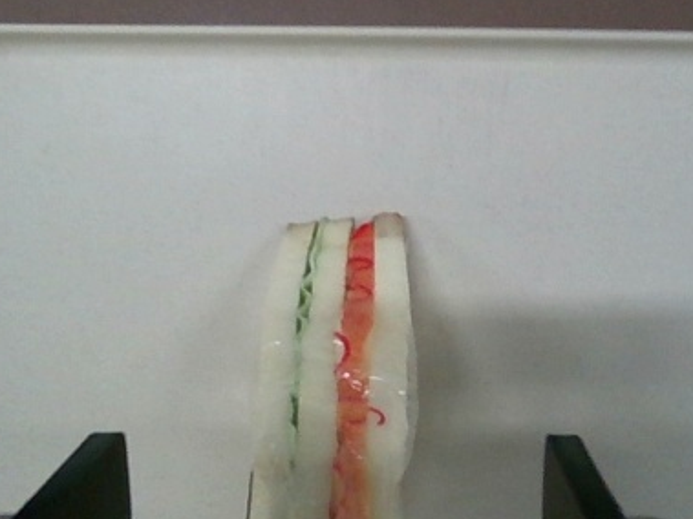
How far back from the lens is pixel 278,59 in cm? Roughly is fine. Spell it out.
=> twenty-seven centimetres
What's the distance to pixel 136,284 from the camera position in cm? Roughly is fine. Spell it out.
=> twenty-nine centimetres
Let me know the depth of pixel 183,335. In cm, please. Roughly is fine. Spell it out.
=> twenty-nine centimetres
